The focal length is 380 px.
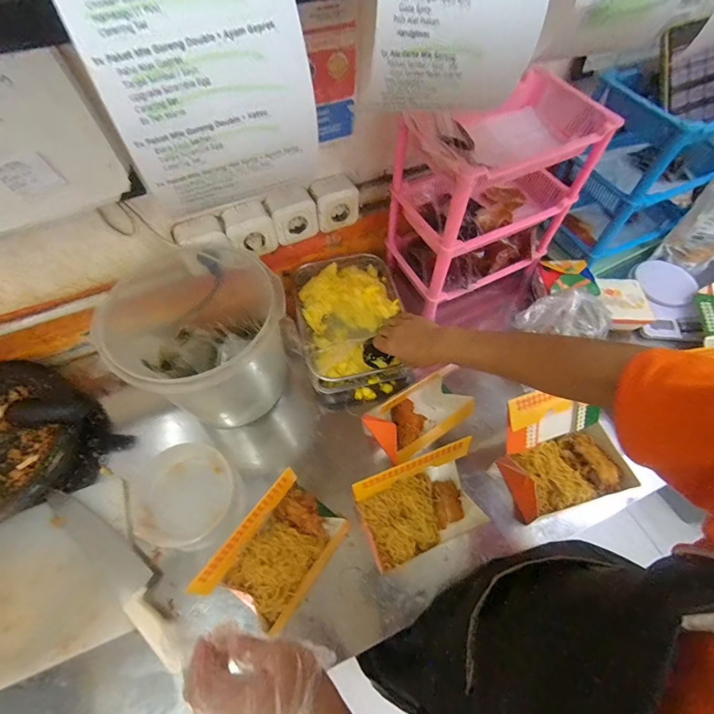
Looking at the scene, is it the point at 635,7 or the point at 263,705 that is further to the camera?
the point at 263,705

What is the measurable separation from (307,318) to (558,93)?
570mm

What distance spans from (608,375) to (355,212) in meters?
0.498

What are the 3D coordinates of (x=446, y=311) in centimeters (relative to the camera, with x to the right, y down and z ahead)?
(20.2, -10.4, 84.9)

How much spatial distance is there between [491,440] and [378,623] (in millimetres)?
346

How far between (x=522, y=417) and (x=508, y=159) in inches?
17.02

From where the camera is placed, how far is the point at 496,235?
2.136 feet

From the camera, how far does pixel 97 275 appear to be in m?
0.638

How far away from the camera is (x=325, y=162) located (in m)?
0.672

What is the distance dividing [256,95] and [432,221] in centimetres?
62.4

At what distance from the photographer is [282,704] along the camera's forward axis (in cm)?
34.6

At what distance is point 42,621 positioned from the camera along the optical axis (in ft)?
1.768

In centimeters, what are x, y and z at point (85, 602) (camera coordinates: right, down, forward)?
(-39.6, 35.9, 55.0)

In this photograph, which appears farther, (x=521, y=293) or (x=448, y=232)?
(x=521, y=293)

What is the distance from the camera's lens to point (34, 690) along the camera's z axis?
503mm

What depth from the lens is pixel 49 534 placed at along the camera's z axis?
0.580m

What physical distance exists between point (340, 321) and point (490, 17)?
652 mm

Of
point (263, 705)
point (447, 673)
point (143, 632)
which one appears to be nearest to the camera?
point (263, 705)

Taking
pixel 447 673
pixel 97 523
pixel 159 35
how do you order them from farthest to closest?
1. pixel 97 523
2. pixel 447 673
3. pixel 159 35

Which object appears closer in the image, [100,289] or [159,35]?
[159,35]

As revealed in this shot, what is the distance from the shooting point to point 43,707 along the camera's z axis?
50.0 cm

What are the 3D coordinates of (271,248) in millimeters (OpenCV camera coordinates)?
(-155, -197, 686)

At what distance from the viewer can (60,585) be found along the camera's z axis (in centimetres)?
55.8
